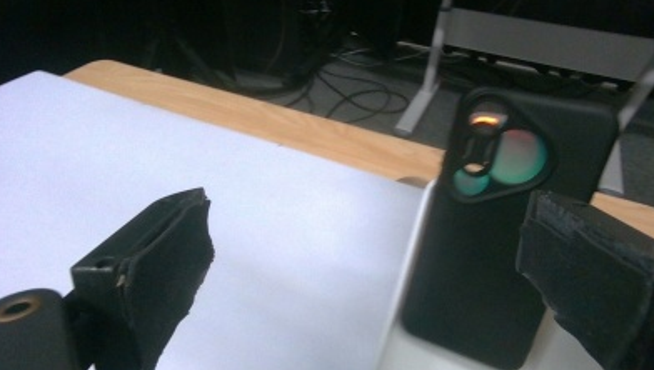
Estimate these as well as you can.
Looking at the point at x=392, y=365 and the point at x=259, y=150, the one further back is the point at x=259, y=150.
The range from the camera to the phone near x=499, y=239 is 20.6 cm.
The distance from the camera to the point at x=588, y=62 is 133.9 cm.
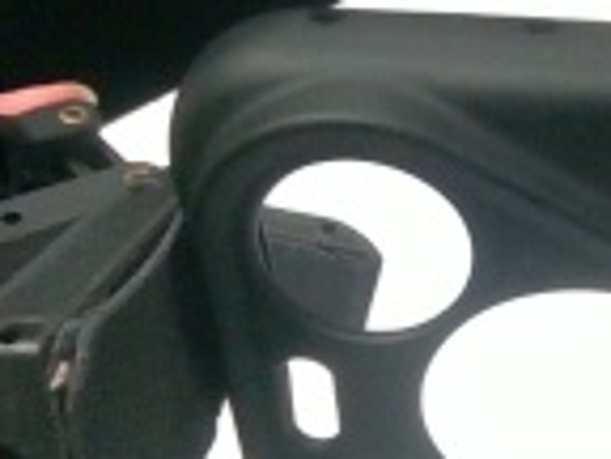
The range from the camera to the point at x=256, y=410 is 9.1 cm.
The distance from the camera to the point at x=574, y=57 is 7.0 cm.
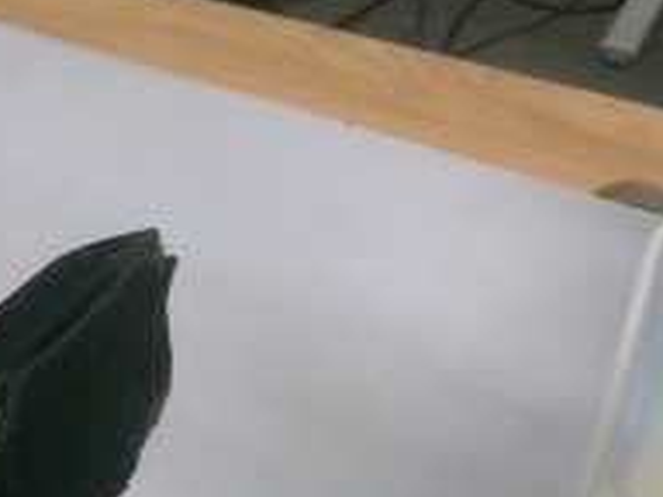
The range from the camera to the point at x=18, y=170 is 40.3 cm.
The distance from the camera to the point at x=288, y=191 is 36.8 cm.
